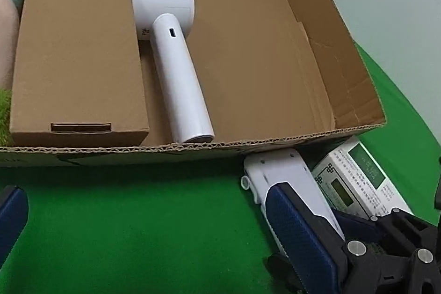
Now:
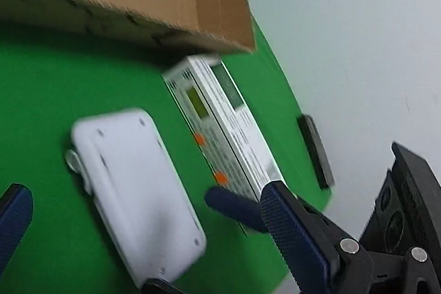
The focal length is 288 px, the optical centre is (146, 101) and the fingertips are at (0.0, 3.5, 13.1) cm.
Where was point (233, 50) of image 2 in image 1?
[367, 129]
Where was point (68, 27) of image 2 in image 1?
[221, 156]
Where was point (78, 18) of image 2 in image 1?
[230, 152]
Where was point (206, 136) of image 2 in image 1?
[353, 221]
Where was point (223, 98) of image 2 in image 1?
[364, 181]
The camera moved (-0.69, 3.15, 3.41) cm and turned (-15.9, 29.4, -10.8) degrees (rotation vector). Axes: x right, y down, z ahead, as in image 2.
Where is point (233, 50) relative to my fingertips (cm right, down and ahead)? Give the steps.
In image 1: (367, 129)
Lens distortion: too large to triangulate
Depth by eye ≈ 26.1 cm
Right of the camera ≈ 8.3 cm
Down from the camera ≈ -4.9 cm
Offset = (right, down, depth) - fingertips = (8.3, -4.9, 26.1) - (0.0, 3.5, 13.1) = (8.3, -8.4, 13.0) cm
If I closed now, would that point be between the fingertips? no
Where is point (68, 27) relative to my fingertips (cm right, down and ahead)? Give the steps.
In image 1: (221, 156)
Lens distortion: too large to triangulate
Depth by eye ≈ 18.4 cm
Right of the camera ≈ -5.2 cm
Down from the camera ≈ -5.0 cm
Offset = (right, down, depth) - fingertips = (-5.2, -5.0, 18.4) - (0.0, 3.5, 13.1) = (-5.2, -8.5, 5.3) cm
If I closed now, would that point be between the fingertips? no
